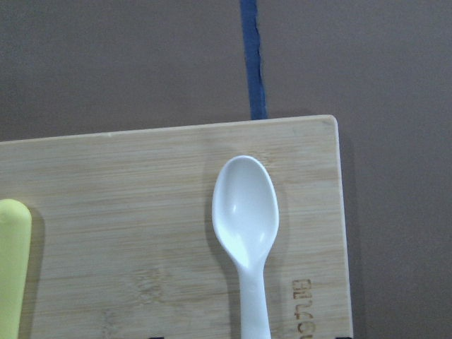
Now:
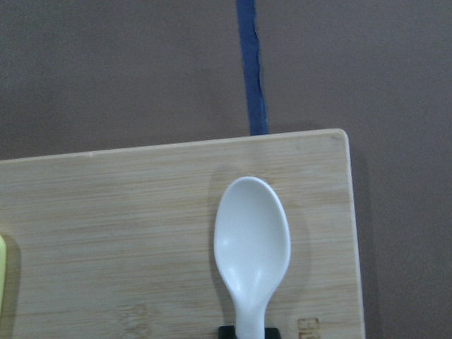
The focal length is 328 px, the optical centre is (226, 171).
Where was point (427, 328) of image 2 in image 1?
[403, 290]
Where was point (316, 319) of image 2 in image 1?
[308, 280]
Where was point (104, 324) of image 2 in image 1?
[121, 286]
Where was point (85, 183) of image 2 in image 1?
[104, 161]
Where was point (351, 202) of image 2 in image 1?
[339, 179]
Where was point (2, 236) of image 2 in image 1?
[27, 208]
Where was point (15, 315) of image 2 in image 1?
[39, 279]
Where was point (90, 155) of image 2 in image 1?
[109, 135]
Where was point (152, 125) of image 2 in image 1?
[162, 110]
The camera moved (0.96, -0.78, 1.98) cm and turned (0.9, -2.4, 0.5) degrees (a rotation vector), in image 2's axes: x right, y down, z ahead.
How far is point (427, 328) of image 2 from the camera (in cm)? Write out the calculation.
Same point in image 1: (403, 290)
Lens distortion: small
Without the rotation = (403, 290) rotated by (-0.9, 2.4, -0.5) degrees = (423, 297)
Disparity in y = 297 - 328 = -31 px
Pixels from centre = 297 - 171 = 126 px
Depth = (focal length * move down - pixels from centre * move ahead) / disparity = (328 * (-0.78) - 126 * 1.98) / (-31) = (-255.84 - 249.48) / (-31) = -505.32 / (-31) = 16.3 cm
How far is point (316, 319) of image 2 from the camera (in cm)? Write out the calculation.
Same point in image 1: (308, 280)
Lens distortion: small
Without the rotation = (308, 280) rotated by (-0.9, 2.4, -0.5) degrees = (324, 286)
Disparity in y = 286 - 319 = -33 px
Pixels from centre = 286 - 171 = 115 px
Depth = (focal length * move down - pixels from centre * move ahead) / disparity = (328 * (-0.78) - 115 * 1.98) / (-33) = (-255.84 - 227.7) / (-33) = -483.54 / (-33) = 14.7 cm
